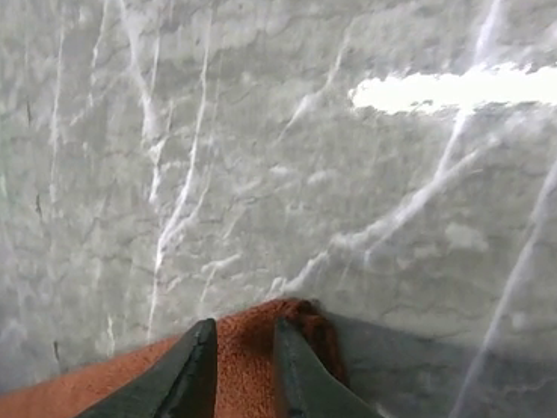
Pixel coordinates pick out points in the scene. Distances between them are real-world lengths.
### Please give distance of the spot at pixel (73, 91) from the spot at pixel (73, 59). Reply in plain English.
distance from the spot at pixel (73, 91) to the spot at pixel (73, 59) is roughly 0.011 m

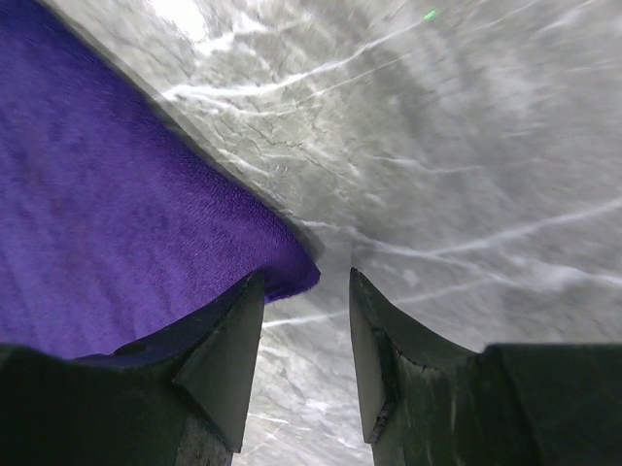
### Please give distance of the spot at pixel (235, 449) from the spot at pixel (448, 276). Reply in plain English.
distance from the spot at pixel (235, 449) to the spot at pixel (448, 276) is roughly 0.097 m

